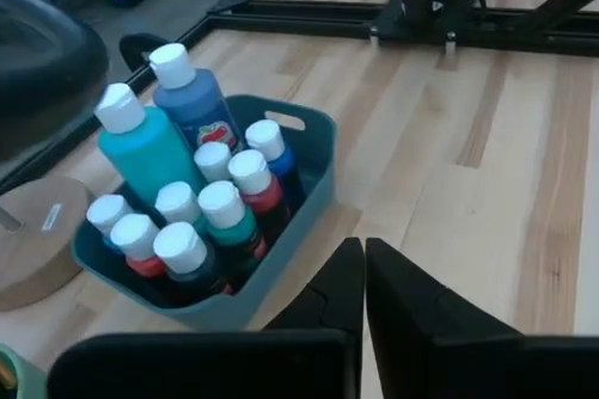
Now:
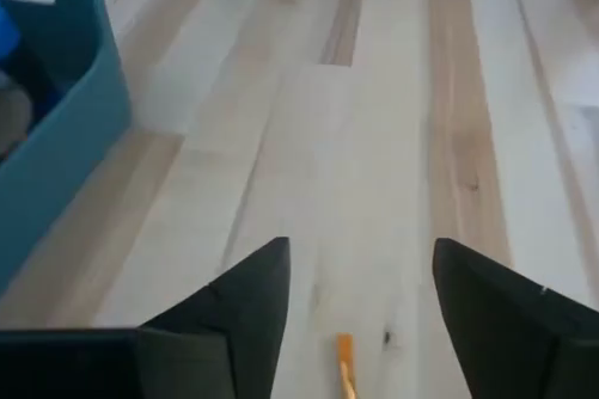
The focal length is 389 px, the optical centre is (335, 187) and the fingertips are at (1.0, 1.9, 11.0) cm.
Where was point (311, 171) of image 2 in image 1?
[440, 246]
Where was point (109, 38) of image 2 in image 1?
[334, 154]
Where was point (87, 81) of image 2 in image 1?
[321, 183]
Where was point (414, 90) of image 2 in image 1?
[524, 193]
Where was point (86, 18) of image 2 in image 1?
[326, 144]
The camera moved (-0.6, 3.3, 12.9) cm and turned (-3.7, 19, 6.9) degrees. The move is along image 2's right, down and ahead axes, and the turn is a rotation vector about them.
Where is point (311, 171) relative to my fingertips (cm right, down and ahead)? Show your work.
Match in image 1: (440, 246)
Lens distortion: small
Without the rotation = (440, 246) rotated by (3.7, -19, -6.9) degrees = (313, 214)
Shift in y = 214 - 171 = 43 px
Pixels from centre = 214 - 187 = 27 px
Depth = (focal length · move down - pixels from centre · move ahead) / shift = (389 · 3.3 - 27 · 12.9) / 43 = (1283.7 - 348.3) / 43 = 935.4 / 43 = 21.8 cm
Right of the camera = (x - centre x) · depth / focal length = (311 - 335) · 21.8 / 389 = -1.3 cm
Down from the camera = (y - centre y) · depth / focal length = (171 - 187) · 21.8 / 389 = -0.9 cm
From the fingertips = (right, down, depth) - fingertips = (-1.3, -0.9, 21.8) - (1.0, 1.9, 11.0) = (-2.3, -2.8, 10.8) cm
Between the fingers? no
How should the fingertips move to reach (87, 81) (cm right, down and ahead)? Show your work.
Match in image 1: (321, 183)
Lens distortion: small
Without the rotation = (321, 183) rotated by (3.7, -19, -6.9) degrees = (183, 167)
Shift in x = 183 - 87 = 96 px
Pixels from centre = 183 - 335 = -152 px
Depth = (focal length · move right - pixels from centre · move ahead) / shift = (389 · (-0.6) - (-152) · 12.9) / 96 = (-233.4 - (-1960.8)) / 96 = 1727.4 / 96 = 18.0 cm
Right of the camera ≈ -11.6 cm
Down from the camera ≈ -5.0 cm
From the fingertips = (right, down, depth) - fingertips = (-11.6, -5.0, 18.0) - (1.0, 1.9, 11.0) = (-12.6, -6.9, 7.0) cm
Between the fingers? no
